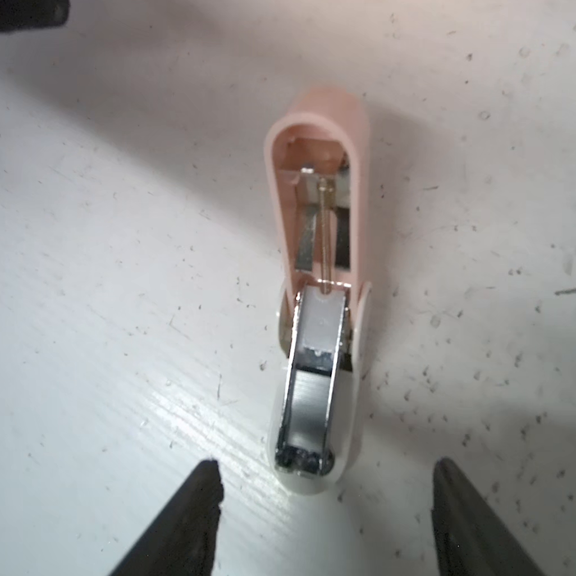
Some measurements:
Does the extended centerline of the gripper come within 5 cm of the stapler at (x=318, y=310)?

Yes.

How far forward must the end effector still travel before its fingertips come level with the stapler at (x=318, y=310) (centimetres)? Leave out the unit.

3.7

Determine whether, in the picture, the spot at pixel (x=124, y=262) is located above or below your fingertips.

Above.

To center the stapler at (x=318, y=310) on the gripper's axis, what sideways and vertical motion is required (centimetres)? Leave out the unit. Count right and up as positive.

-0.1, 2.2

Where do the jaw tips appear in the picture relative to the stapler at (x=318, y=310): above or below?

Below.

